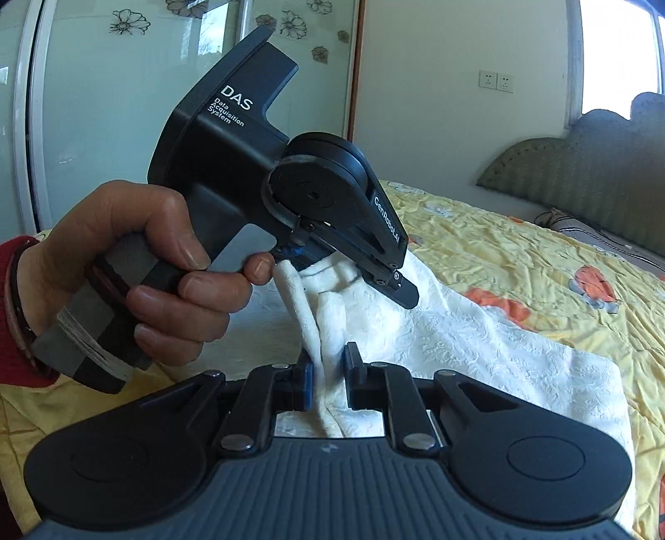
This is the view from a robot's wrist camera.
Operator: Is the surface at <239, 478> nearer to the camera than the surface at <484, 56>, or the other way round?
Robot: The surface at <239, 478> is in front.
Operator: Point to a frosted sliding door, then give the depth in cm.
Robot: <124, 104>, 65.5 cm
Operator: Point to a cream wall, then give the depth in cm.
Robot: <437, 62>, 119.8 cm
